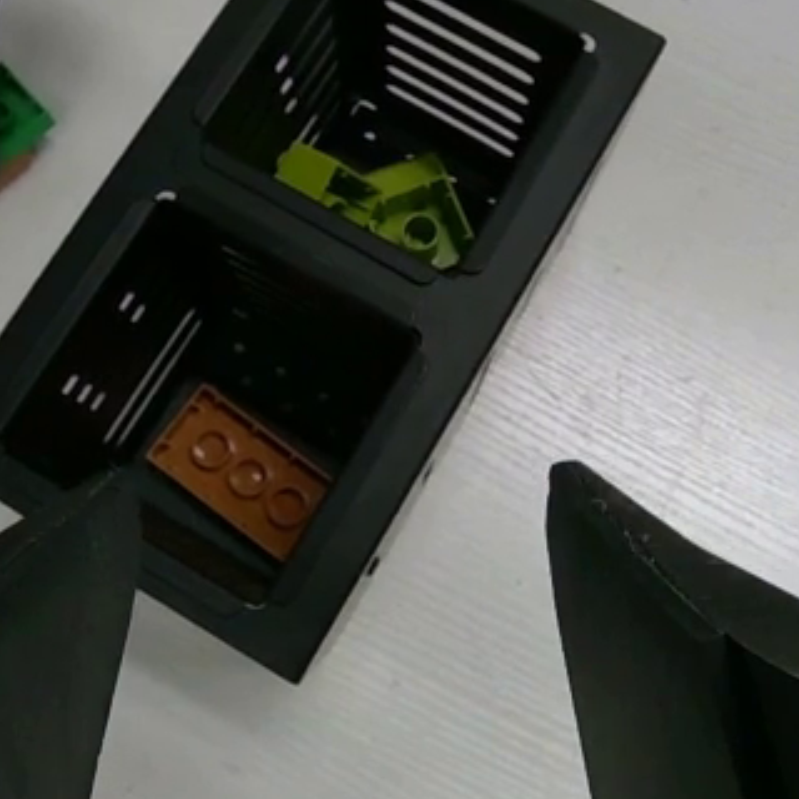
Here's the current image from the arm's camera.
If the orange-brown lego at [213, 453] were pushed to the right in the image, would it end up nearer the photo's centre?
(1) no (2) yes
2
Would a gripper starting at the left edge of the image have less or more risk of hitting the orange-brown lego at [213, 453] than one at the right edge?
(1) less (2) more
2
